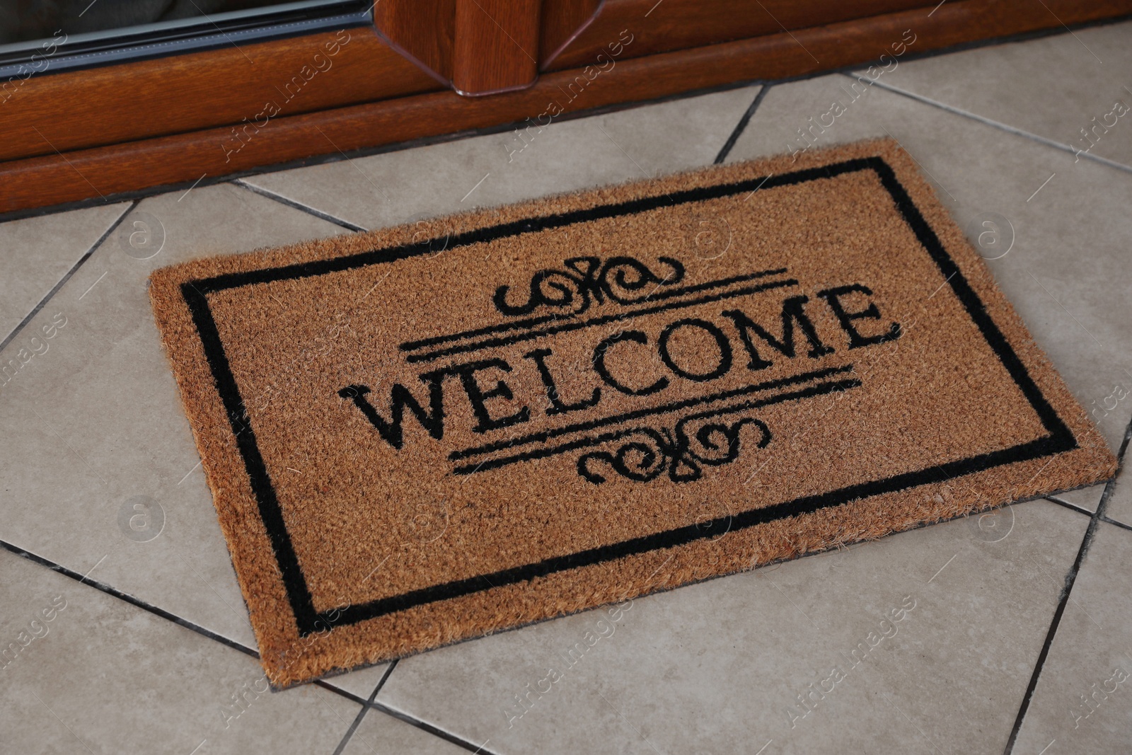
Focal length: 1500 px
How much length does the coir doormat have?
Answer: 2.3 feet
